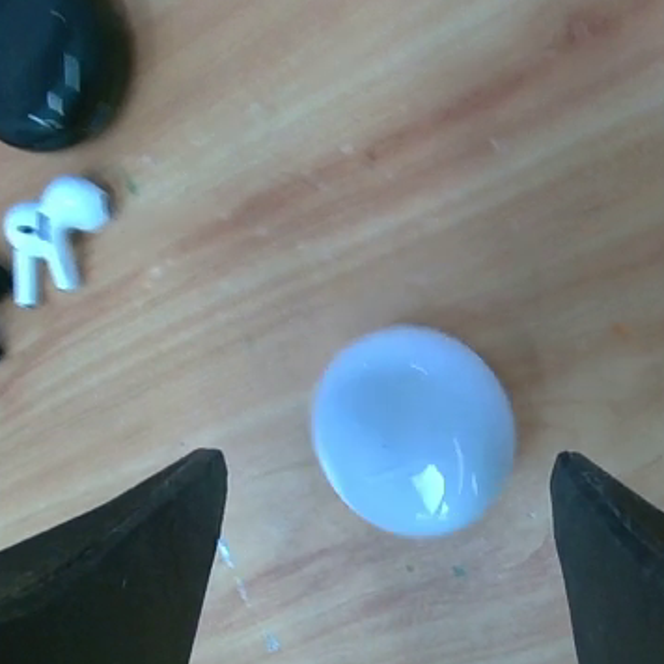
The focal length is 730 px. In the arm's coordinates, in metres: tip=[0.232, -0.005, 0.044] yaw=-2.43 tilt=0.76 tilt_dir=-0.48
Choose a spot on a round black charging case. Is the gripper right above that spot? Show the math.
Round black charging case: pixel (40, 36)
Going straight down, the gripper lands at: (405, 458)
Offset right in the picture: about -0.096 m
Offset up in the picture: about 0.096 m
Picture right, in the arm's axes = (cos(yaw), sin(yaw)) = (cos(-2.43), sin(-2.43)) = (-0.757, -0.653)
Picture up, in the arm's axes = (-sin(yaw), cos(yaw)) = (0.653, -0.757)
Move = offset right * picture right + offset up * picture up = -0.096 * (-0.757, -0.653) + 0.096 * (0.653, -0.757) = (0.135, -0.010) m
Goal = tip + move = (0.232, -0.005) + (0.135, -0.010) = (0.367, -0.015) m
Distance to move = sqrt(0.135^2 + (-0.010)^2) = 0.135 m
Lined up (within 0.02 m)? 0.135 >= 0.02, so no
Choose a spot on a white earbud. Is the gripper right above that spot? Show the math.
White earbud: pixel (73, 204)
Going straight down, the gripper lands at: (405, 458)
Offset right in the picture: about -0.098 m
Offset up in the picture: about 0.057 m
Picture right, in the arm's axes = (cos(yaw), sin(yaw)) = (cos(-2.43), sin(-2.43)) = (-0.757, -0.653)
Picture up, in the arm's axes = (-sin(yaw), cos(yaw)) = (0.653, -0.757)
Move = offset right * picture right + offset up * picture up = -0.098 * (-0.757, -0.653) + 0.057 * (0.653, -0.757) = (0.111, 0.021) m
Goal = tip + move = (0.232, -0.005) + (0.111, 0.021) = (0.343, 0.016) m
Distance to move = sqrt(0.111^2 + 0.021^2) = 0.113 m
Lined up (within 0.02 m)? 0.113 >= 0.02, so no
